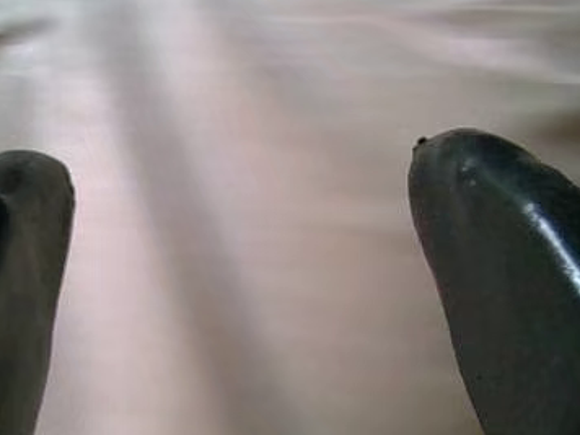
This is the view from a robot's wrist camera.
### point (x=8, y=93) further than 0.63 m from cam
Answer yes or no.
no

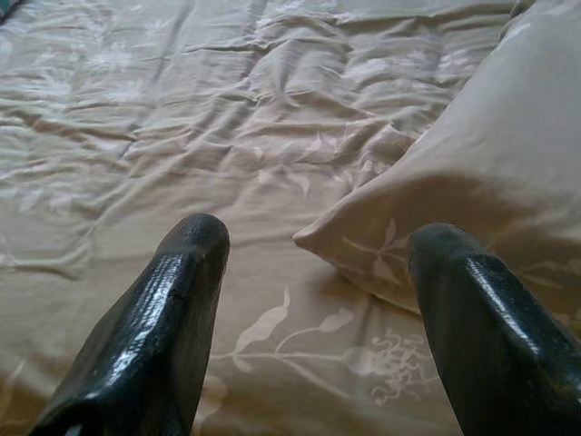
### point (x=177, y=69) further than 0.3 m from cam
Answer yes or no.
yes

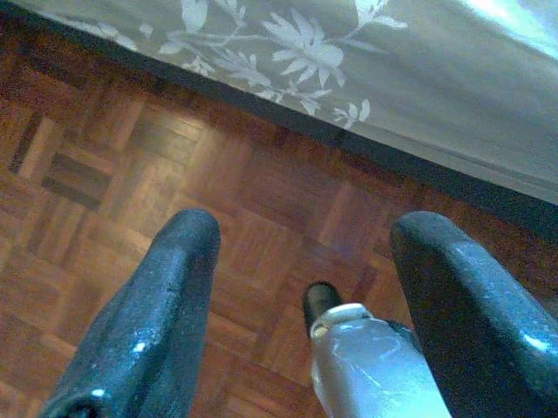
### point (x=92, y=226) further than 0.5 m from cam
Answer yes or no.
yes

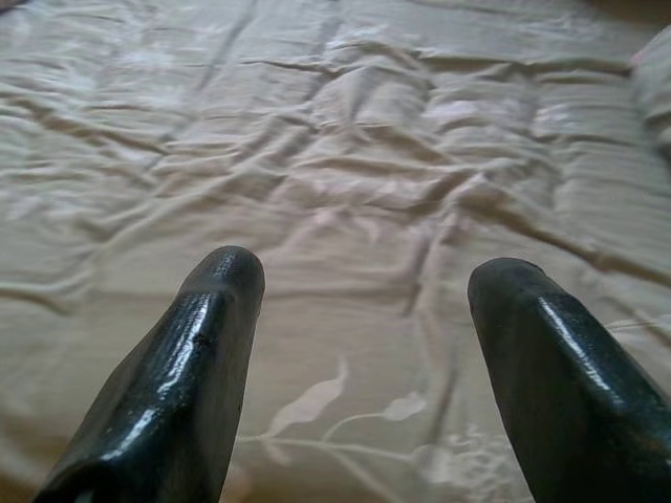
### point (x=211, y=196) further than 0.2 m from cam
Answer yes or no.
yes

